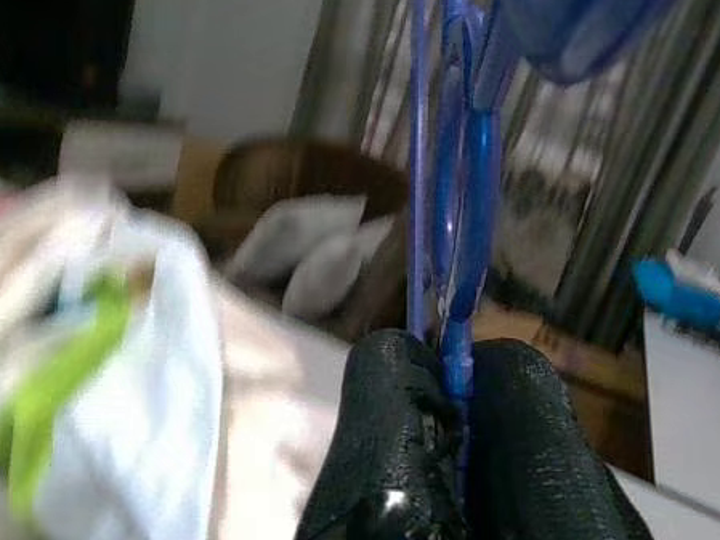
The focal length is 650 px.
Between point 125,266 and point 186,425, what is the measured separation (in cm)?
14.9

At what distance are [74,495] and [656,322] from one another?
3.796 ft

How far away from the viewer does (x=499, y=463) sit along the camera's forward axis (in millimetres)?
65

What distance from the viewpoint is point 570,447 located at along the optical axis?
6.5 centimetres

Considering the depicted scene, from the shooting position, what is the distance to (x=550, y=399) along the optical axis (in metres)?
0.072

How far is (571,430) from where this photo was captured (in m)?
0.068

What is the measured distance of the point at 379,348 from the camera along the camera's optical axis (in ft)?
0.266

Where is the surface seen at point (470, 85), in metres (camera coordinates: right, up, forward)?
(0.013, 0.022, 0.079)

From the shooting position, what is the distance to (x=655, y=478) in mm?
643

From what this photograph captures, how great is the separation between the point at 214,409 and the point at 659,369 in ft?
2.824

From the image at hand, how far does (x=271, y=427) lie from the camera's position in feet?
0.926

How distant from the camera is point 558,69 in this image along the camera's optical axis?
0.211 feet

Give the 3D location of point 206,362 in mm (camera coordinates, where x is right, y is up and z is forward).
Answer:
(-69, -42, 294)

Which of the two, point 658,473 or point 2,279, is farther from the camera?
point 658,473

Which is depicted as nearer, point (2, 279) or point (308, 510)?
point (308, 510)

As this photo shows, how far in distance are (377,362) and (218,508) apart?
185 millimetres

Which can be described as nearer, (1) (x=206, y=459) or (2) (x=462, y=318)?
(2) (x=462, y=318)
